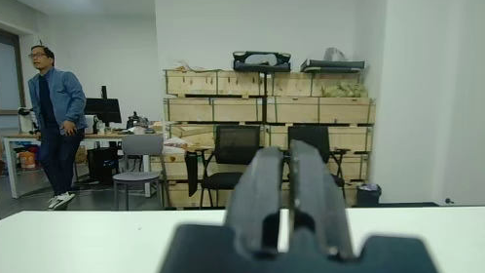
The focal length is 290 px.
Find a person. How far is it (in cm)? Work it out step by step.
Pixel: (56, 136)
Endpoints: (38, 128), (85, 120)
Size in pixels = sqrt((85 - 38)^2 + (128 - 120)^2) = 48 px
Physical size ≈ 46.5 cm
Depth = focal length * physical size / size in pixels = 290 * 46.5 / 48 = 280.9 cm
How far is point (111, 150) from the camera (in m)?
4.083
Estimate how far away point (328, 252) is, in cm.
6.7
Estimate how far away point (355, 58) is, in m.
3.219
